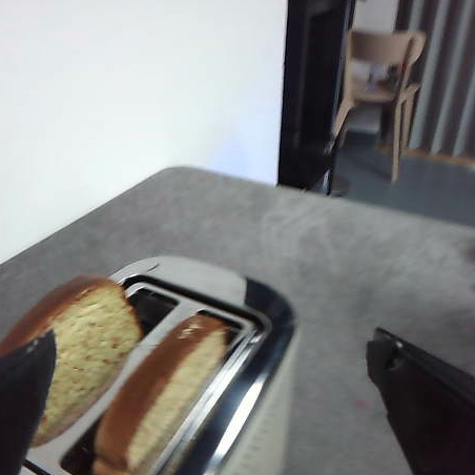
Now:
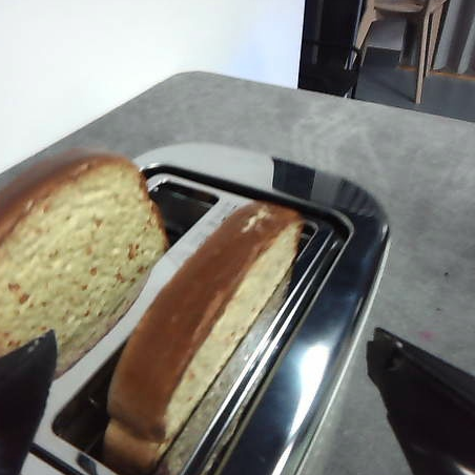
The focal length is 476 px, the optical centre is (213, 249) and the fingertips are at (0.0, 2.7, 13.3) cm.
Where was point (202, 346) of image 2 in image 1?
[150, 412]
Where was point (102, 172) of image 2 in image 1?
[96, 292]
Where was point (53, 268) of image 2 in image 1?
[61, 358]
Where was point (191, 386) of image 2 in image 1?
[145, 436]
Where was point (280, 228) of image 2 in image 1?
[204, 335]
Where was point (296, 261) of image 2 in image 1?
[227, 350]
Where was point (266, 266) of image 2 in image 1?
[196, 359]
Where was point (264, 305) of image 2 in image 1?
[199, 382]
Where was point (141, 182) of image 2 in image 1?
[123, 294]
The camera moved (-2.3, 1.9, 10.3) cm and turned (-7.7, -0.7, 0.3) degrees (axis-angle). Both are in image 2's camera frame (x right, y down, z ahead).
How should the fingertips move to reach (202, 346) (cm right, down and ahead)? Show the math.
Same point in image 1: (150, 412)
Lens distortion: small
With the camera's turn undone = (150, 412) rotated by (7.7, 0.7, -0.3) degrees = (159, 343)
Disparity in x = 159 - 202 = -43 px
Pixels from centre = 159 - 213 = -54 px
Depth = (focal length × move right - pixels from centre × move ahead) / disparity = (476 × (-2.3) - (-54) × 10.3) / (-43) = (-1094.8 - (-556.2)) / (-43) = -538.6 / (-43) = 12.5 cm
Right of the camera = (x - centre x) × depth / focal length = (202 - 213) × 12.5 / 476 = -0.3 cm
Down from the camera = (y - centre y) × depth / focal length = (346 - 249) × 12.5 / 476 = 2.5 cm
Offset = (right, down, depth) - fingertips = (-0.3, 2.5, 12.5) - (0.0, 2.7, 13.3) = (-0.3, -0.2, -0.8) cm
If I closed now, would that point be between the fingertips? yes
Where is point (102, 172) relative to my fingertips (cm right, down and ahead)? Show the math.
Same point in image 1: (96, 292)
Lens distortion: small
With the camera's turn undone = (96, 292) rotated by (7.7, 0.7, -0.3) degrees = (103, 228)
Disparity in y = 228 - 172 = 56 px
Pixels from centre = 228 - 249 = -21 px
Depth = (focal length × move down - pixels from centre × move ahead) / disparity = (476 × 1.9 - (-21) × 10.3) / 56 = (904.4 - (-216.3)) / 56 = 1120.7 / 56 = 20.0 cm
Right of the camera = (x - centre x) × depth / focal length = (102 - 213) × 20.0 / 476 = -4.7 cm
Down from the camera = (y - centre y) × depth / focal length = (172 - 249) × 20.0 / 476 = -3.2 cm
Offset = (right, down, depth) - fingertips = (-4.7, -3.2, 20.0) - (0.0, 2.7, 13.3) = (-4.7, -5.9, 6.7) cm
If I closed now, would that point be between the fingertips? no
